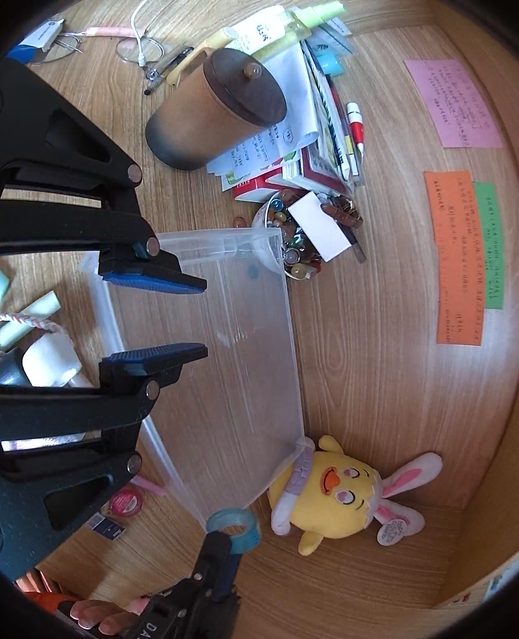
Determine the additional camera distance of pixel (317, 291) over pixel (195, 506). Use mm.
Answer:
Approximately 189 mm.
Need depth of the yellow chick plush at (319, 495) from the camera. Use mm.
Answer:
Approximately 272 mm.
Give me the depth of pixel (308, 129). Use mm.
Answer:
Approximately 144 mm.
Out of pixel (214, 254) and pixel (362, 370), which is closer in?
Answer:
Pixel (214, 254).
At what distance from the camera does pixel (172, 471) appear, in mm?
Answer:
Approximately 140 mm.
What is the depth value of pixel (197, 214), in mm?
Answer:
Approximately 237 mm.
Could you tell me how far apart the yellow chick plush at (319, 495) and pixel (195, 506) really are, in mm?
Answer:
Approximately 203 mm.
